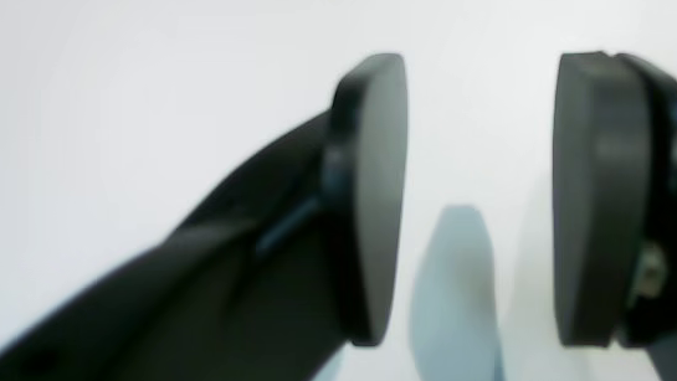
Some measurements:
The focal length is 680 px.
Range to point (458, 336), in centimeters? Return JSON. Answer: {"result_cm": 17.5}
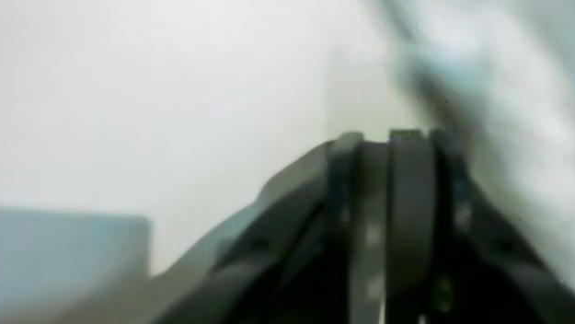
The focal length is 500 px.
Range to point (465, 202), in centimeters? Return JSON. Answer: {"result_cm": 8.7}
